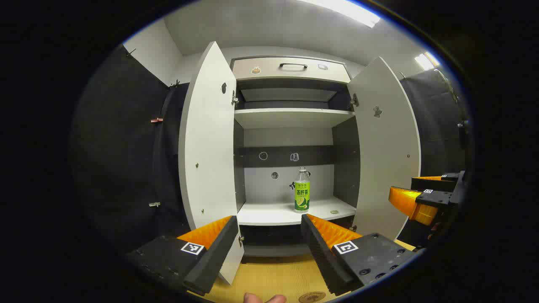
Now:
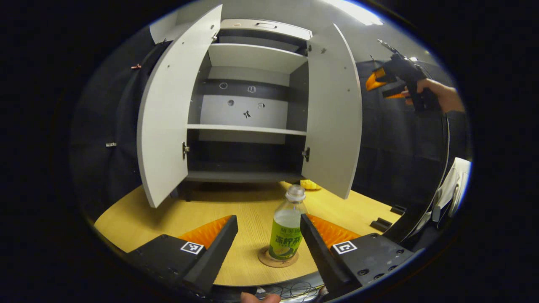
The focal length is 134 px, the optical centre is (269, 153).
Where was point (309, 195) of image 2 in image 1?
hidden
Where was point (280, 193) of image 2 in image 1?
hidden
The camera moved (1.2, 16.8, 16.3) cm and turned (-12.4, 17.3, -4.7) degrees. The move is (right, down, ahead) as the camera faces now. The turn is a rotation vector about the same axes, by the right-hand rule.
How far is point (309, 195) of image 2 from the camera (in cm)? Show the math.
In image 1: hidden, so can't triangulate
Depth by eye ≈ 40.6 cm
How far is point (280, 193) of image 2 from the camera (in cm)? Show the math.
In image 1: hidden, so can't triangulate
Depth by eye ≈ 39.7 cm
